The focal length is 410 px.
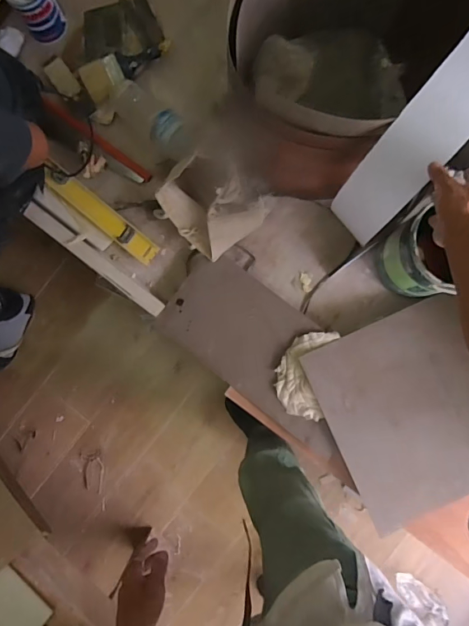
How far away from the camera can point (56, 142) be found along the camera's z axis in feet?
3.410

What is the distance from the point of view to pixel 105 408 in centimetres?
135.9

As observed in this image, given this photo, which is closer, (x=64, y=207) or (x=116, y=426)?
(x=64, y=207)

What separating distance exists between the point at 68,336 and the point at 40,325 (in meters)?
0.099

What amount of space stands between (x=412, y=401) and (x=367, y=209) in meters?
0.406

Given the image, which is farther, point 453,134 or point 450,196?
point 453,134

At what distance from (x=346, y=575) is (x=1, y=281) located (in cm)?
127.2

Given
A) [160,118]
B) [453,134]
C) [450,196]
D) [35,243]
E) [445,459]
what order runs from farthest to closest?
[35,243] > [160,118] > [445,459] > [453,134] > [450,196]

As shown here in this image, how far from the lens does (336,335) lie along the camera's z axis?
2.933 feet

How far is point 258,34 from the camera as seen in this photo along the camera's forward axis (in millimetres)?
830

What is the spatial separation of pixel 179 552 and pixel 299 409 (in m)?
0.778

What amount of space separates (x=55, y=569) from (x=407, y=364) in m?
0.846

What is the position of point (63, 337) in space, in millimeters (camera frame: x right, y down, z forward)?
(-584, 85, 1367)

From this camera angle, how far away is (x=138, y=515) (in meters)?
1.320

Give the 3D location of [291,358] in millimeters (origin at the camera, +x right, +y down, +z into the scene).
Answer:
(121, 100, 889)

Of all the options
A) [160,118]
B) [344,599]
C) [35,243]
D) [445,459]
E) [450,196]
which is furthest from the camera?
[35,243]

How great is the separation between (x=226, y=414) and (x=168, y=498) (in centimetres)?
34.2

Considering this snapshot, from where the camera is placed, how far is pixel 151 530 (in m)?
1.309

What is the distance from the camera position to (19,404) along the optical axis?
1.351m

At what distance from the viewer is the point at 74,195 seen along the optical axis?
983 millimetres

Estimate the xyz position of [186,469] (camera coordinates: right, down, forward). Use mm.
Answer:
(-159, 516, 1320)

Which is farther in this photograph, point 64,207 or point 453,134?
point 64,207

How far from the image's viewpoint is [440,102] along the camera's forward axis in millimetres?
627
